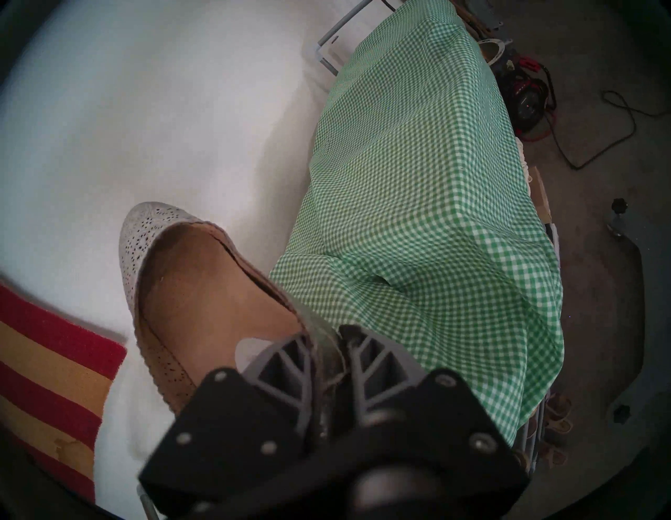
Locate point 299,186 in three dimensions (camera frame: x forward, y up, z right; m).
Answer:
(0.505, 0.145, -0.069)

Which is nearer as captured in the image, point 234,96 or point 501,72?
point 234,96

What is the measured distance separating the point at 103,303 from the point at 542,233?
19.17 inches

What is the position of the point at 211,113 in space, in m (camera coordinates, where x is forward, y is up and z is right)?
(0.406, 0.250, -0.211)

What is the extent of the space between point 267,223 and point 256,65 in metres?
0.345

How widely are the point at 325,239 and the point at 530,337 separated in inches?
8.13

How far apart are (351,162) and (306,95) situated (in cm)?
35.3

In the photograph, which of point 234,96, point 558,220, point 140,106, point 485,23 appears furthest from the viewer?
point 485,23

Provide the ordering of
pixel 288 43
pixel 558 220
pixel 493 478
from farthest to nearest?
pixel 558 220, pixel 288 43, pixel 493 478

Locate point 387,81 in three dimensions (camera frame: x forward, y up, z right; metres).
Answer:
(0.350, 0.260, 0.078)

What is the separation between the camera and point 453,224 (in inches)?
6.59

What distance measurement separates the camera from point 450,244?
17.8cm

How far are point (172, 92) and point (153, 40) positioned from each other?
0.125 m

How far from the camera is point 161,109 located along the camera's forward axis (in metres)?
0.350

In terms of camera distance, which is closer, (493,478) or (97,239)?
(493,478)

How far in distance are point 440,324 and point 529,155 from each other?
1.413 metres

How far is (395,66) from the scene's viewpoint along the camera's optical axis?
1.101ft

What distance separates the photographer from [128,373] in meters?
0.280

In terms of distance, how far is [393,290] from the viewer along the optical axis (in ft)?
0.759

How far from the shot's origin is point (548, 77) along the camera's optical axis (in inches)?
37.26

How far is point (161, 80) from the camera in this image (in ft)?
1.154

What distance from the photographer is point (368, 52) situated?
17.15 inches

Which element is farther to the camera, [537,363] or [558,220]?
[558,220]
